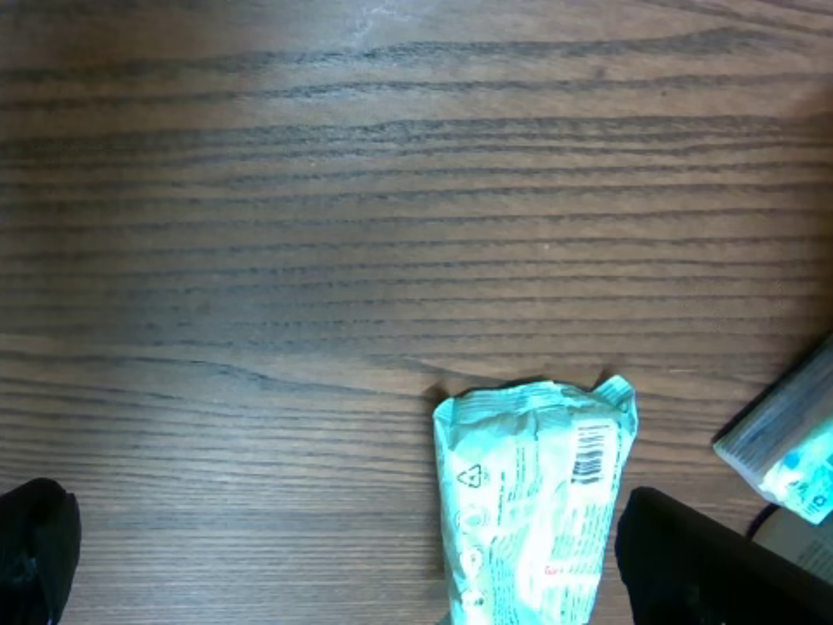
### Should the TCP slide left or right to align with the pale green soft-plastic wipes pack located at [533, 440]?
right

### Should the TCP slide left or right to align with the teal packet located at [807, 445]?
right

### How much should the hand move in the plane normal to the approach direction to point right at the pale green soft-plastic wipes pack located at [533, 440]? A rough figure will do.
right: 7 cm / down: 6 cm

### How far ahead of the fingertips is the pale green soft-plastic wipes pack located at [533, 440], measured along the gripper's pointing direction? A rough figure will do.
roughly 9 cm

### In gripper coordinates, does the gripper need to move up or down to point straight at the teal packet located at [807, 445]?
down

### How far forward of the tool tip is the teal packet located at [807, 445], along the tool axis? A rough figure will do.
roughly 10 cm

